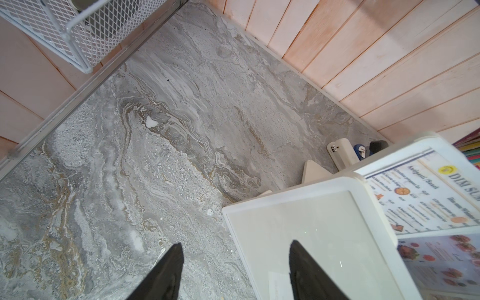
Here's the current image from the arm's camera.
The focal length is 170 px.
(1) Tell me whether the menus at x=425, y=257 sits left of the fingers.
Solution: no
(2) How far left or right of the fingertips is the curling DIM SUM INN menu at x=427, y=197 in m? Leave out the unit. Positive means right.
Solution: +0.237
(3) How far does the TCP still need to travel forward to reach the level of the curling DIM SUM INN menu at x=427, y=197 in m? Leave out the unit.
Solution: 0.099
(4) Along the viewing direction, how far away is the menus at x=425, y=257 in m? Leave out the unit.
Solution: 0.299
